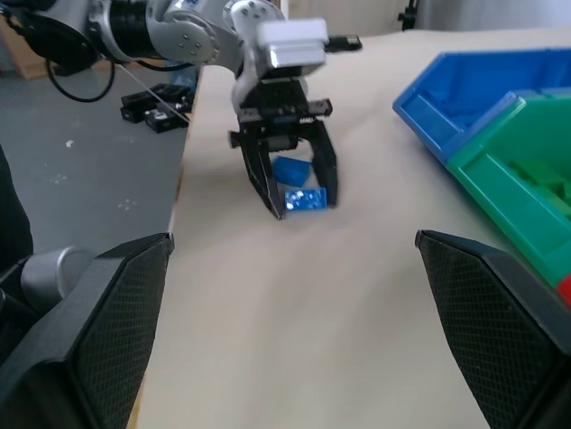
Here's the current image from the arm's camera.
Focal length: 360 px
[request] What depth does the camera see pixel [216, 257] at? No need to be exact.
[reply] 24 cm
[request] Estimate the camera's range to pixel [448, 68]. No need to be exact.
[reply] 34 cm
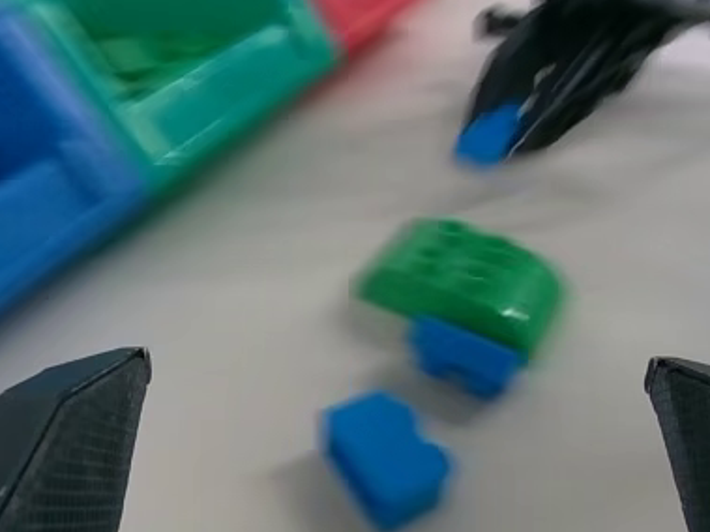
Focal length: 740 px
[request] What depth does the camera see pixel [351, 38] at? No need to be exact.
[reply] 34 cm
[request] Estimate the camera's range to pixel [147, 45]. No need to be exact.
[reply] 34 cm
